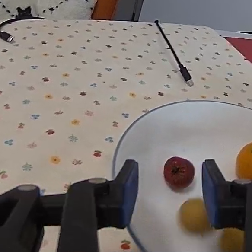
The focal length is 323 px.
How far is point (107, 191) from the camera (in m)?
0.107
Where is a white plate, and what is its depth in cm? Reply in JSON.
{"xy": [158, 131], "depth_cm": 26.5}
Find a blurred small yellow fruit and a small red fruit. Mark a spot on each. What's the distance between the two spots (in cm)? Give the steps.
Blurred small yellow fruit: at (194, 215), depth ≈ 21.5 cm
Small red fruit: at (179, 172), depth ≈ 23.7 cm
Difference in the image plane ≈ 2.9 cm
Depth difference = 23.7 − 21.5 = 2.2 cm
Distance = √(difference in the image plane² + depth difference²) = √(2.9² + 2.2²) = 3.6 cm
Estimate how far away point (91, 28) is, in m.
0.472
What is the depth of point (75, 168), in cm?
24.3
